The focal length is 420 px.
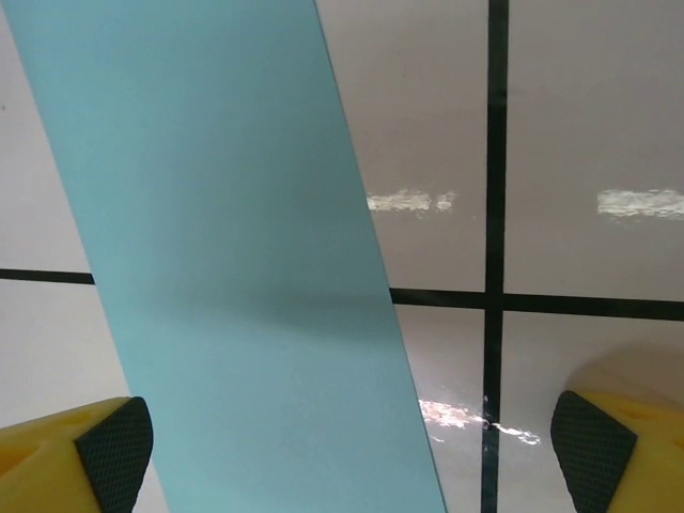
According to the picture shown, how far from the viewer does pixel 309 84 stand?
10.0 cm

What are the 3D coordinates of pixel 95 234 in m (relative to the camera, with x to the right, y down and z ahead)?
(-0.079, -0.009, 0.135)

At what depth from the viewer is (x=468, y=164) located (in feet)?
0.297

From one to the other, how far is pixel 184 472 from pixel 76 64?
0.134 metres

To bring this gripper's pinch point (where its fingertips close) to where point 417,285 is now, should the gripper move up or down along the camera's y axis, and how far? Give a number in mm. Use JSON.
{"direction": "up", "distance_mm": 29}

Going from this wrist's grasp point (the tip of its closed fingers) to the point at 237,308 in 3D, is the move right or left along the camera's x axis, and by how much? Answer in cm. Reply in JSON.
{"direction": "left", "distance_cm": 3.2}

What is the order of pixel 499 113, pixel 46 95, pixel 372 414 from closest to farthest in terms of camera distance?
pixel 499 113 → pixel 372 414 → pixel 46 95

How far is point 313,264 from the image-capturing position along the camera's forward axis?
0.109 meters

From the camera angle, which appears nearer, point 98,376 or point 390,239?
point 390,239

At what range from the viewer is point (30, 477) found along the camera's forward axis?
0.199 ft

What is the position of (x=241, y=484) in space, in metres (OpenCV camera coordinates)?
(-0.032, 0.071, 0.134)

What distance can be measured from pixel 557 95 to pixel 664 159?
2.3 centimetres

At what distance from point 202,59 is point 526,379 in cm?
11.2

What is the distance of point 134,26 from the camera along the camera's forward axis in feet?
0.376

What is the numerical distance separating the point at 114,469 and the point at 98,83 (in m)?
0.105

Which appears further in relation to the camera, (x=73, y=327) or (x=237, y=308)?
(x=73, y=327)

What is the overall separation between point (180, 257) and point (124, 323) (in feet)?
0.116

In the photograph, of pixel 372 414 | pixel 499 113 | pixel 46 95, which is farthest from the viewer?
pixel 46 95

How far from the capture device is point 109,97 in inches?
4.82

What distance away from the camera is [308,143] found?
0.338 ft

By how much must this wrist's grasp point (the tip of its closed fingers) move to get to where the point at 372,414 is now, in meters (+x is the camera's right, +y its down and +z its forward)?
(0.006, 0.006, 0.018)

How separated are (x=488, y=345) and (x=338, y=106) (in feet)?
0.215

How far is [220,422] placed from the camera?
0.132m

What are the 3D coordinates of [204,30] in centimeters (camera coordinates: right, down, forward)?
(-3.5, -5.9, 10.7)

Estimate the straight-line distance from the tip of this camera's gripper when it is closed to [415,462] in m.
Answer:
0.030

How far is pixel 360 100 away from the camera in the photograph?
96 millimetres

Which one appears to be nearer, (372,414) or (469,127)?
(469,127)
